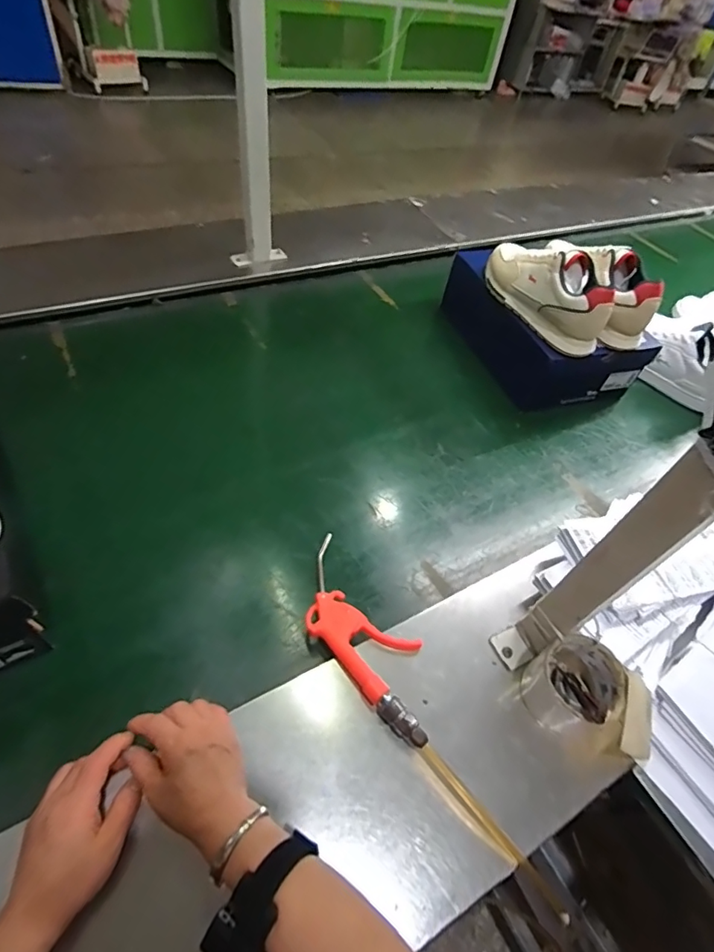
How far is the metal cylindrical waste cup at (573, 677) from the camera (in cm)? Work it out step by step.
Edge pixels: (519, 684), (627, 684)
Physical size ≈ 11.2 cm
Size in the image = 627 - 519 = 108 px
Focal length ≈ 480 px
Distance from the camera = focal length * physical size / size in the image = 480 * 11.2 / 108 = 49.8 cm
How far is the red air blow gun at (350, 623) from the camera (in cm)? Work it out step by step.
Edge pixels: (327, 534), (419, 748)
Physical size ≈ 26.2 cm
Size in the image = sqrt((419 - 327)^2 + (748 - 534)^2) = 233 px
Distance from the camera = focal length * physical size / size in the image = 480 * 26.2 / 233 = 54.0 cm
